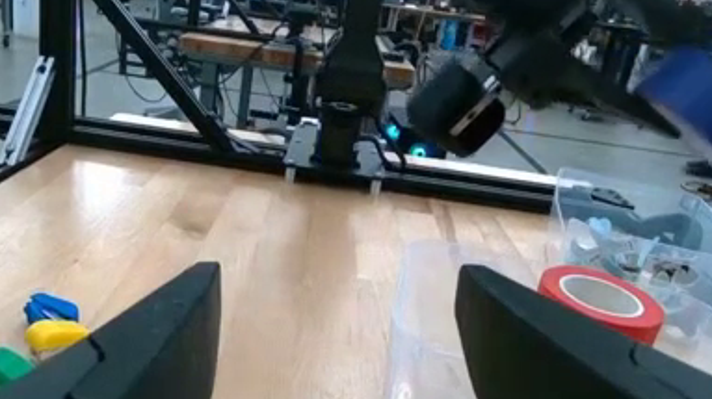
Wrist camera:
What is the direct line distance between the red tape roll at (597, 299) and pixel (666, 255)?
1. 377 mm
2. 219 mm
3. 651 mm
2.
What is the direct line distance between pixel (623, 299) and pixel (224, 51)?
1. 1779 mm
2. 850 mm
1.
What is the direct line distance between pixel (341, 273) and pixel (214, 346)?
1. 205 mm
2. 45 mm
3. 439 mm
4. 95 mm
3.
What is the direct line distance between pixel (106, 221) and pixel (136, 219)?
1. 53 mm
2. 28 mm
2.
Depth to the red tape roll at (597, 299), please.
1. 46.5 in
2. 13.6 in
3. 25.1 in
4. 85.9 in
2.
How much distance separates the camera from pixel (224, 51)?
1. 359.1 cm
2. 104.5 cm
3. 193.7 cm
3.
